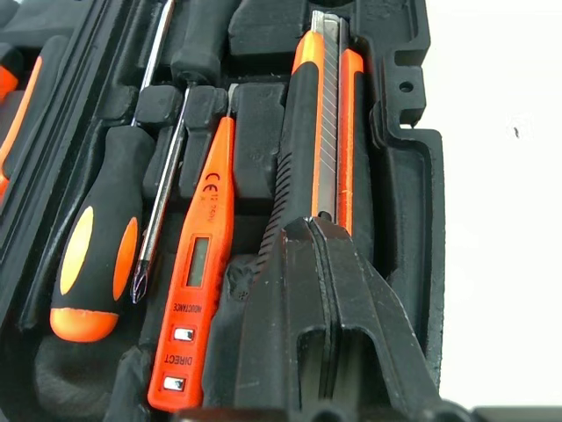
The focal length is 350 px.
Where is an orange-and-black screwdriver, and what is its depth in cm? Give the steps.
Position in the image: (205, 241)
Edge pixels: (179, 244), (229, 253)
Size in pixels = √((229 − 179)² + (253 − 244)²) = 51 px
Real size ≈ 1.8 cm
Depth = focal length × real size / size in pixels = 350 × 1.8 / 51 = 12.4 cm
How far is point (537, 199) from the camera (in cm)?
13.1
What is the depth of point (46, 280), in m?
0.13
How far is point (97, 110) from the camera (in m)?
0.15
